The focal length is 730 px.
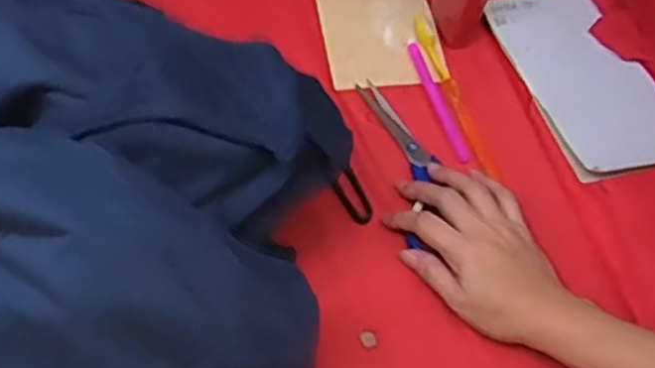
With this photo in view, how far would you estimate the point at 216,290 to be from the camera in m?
0.37

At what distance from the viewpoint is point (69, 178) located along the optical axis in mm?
342

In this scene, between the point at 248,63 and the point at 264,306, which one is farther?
the point at 248,63

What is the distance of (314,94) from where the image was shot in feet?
1.61

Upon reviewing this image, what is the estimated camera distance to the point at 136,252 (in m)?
0.34

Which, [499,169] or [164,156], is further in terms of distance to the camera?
[499,169]

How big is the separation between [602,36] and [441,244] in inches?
11.94

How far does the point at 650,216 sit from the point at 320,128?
0.30 m

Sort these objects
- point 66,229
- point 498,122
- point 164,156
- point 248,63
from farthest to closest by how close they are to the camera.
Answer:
point 498,122 → point 248,63 → point 164,156 → point 66,229

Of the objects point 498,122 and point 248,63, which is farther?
point 498,122

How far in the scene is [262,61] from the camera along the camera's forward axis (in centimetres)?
45.3

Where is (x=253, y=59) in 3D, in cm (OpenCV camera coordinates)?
(-4.7, -7.9, 45.3)

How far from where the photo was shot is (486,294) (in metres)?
0.52

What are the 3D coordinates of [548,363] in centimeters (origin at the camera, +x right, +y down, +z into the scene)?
(15.6, 12.7, 52.7)

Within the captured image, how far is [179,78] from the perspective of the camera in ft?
1.40

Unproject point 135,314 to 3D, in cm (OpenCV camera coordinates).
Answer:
(-8.9, 6.1, 33.5)

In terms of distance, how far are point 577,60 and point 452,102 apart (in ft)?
0.43

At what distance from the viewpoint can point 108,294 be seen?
13.00 inches

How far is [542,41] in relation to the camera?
678 millimetres

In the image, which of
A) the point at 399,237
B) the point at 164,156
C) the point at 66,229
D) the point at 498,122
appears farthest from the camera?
the point at 498,122

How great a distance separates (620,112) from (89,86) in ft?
1.54

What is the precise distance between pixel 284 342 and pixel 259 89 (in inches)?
6.03

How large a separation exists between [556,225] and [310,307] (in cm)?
25.2
